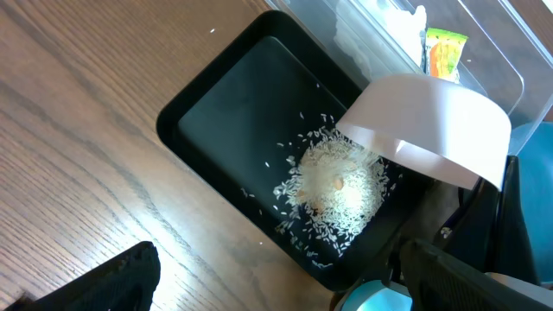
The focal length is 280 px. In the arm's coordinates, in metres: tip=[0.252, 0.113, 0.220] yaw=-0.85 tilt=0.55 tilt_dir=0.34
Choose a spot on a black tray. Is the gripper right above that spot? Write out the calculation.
Black tray: pixel (273, 79)
Where the gripper would land: (232, 195)
Offset right in the picture ≈ 0.045 m
Offset up in the picture ≈ 0.138 m
Picture right, in the arm's axes = (cos(yaw), sin(yaw)) = (cos(-0.85), sin(-0.85)) = (0.660, -0.751)
Picture up, in the arm's axes = (-sin(yaw), cos(yaw)) = (0.751, 0.660)
Move = offset right × picture right + offset up × picture up = 0.045 × (0.660, -0.751) + 0.138 × (0.751, 0.660) = (0.133, 0.057) m
Target = tip + move = (0.252, 0.113) + (0.133, 0.057) = (0.385, 0.170) m
Length of the move = √(0.133² + 0.057²) = 0.145 m
Lined up (within 0.02 m)? 0.145 ≥ 0.02, so no
